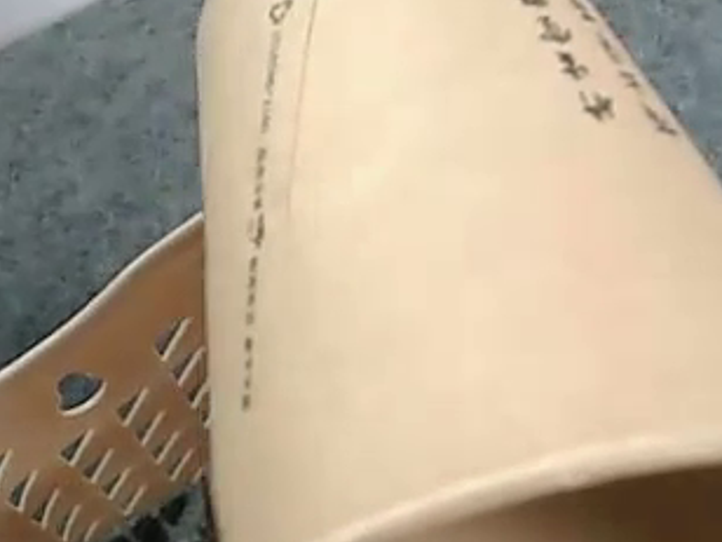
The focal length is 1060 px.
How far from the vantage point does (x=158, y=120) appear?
1.349 feet

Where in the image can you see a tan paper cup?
[500, 310]

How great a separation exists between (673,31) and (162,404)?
257 mm

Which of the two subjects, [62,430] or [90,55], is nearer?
[62,430]

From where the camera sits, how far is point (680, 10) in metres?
0.414

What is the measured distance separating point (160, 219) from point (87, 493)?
0.525 feet

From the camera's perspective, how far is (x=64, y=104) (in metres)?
0.418

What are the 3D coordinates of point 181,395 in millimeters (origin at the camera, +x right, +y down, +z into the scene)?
(-42, 29, 248)

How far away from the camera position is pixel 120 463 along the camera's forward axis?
0.252 m

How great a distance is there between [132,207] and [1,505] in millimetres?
190

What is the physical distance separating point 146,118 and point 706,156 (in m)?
0.204

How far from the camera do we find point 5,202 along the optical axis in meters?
0.400

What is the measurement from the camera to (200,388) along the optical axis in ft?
0.829

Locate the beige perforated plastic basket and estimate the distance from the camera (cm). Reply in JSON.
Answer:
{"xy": [43, 472], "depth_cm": 22.9}

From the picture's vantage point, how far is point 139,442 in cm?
25.1

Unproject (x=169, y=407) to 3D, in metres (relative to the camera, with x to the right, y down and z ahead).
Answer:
(-0.046, 0.032, 0.249)

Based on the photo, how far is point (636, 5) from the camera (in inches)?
16.39
